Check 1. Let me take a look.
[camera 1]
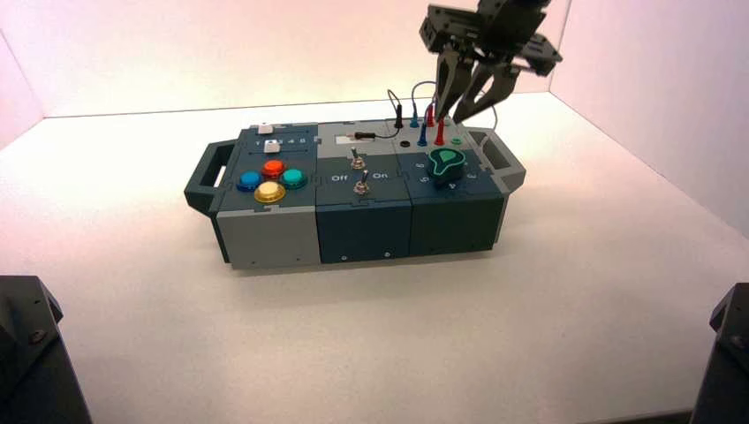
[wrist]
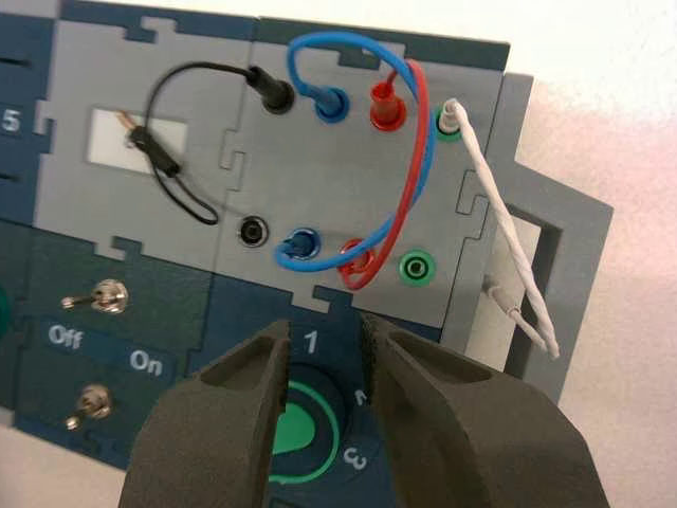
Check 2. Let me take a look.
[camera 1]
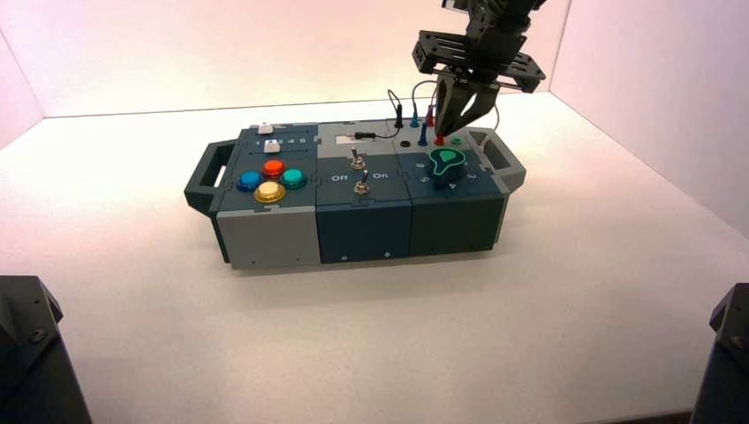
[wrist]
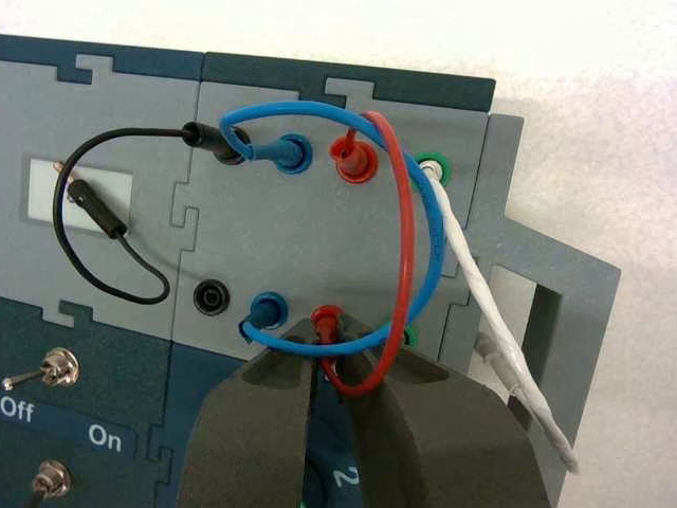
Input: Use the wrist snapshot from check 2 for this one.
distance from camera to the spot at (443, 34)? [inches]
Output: Around 8.8 inches.
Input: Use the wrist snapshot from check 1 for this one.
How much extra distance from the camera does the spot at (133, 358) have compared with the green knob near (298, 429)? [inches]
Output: Around 1.3 inches.
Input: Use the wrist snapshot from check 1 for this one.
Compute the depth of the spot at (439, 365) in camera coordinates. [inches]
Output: Around 4.0 inches.
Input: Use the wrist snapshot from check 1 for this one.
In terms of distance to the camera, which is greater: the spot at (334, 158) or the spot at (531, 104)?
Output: The spot at (531, 104).
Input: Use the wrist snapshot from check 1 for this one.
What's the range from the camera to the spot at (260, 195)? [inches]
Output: Around 7.4 inches.
